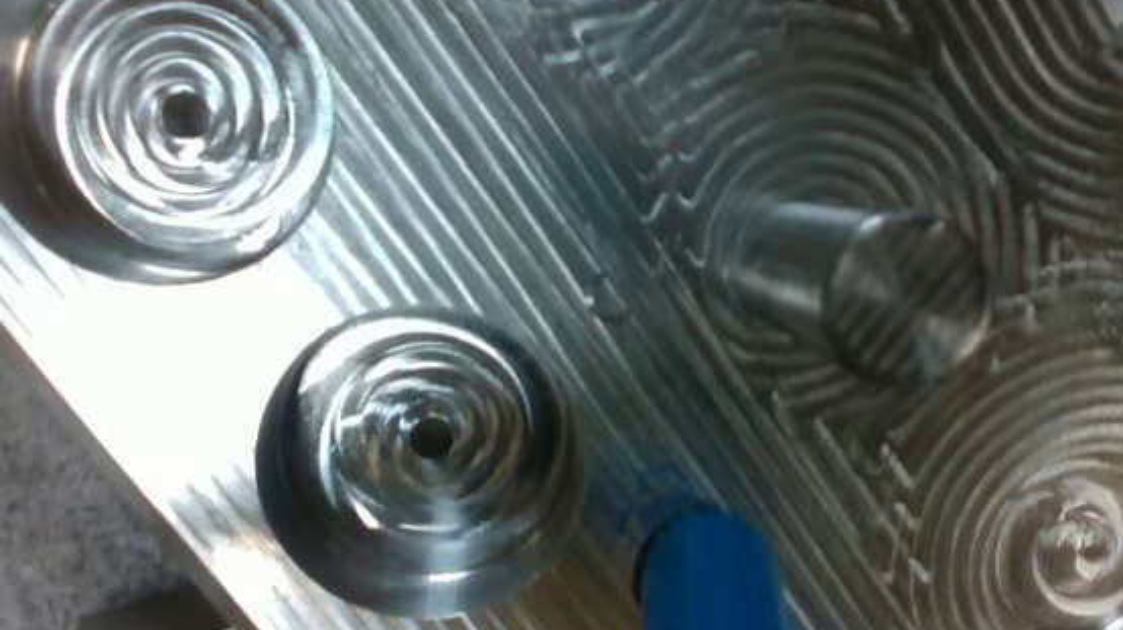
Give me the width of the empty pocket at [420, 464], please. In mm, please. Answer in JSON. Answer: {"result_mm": 40}
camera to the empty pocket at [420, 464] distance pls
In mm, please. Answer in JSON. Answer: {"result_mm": 162}
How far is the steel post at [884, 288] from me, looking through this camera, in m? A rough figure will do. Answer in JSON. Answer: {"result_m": 0.12}
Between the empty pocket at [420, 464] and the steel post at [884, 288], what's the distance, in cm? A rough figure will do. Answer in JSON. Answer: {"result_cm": 7}
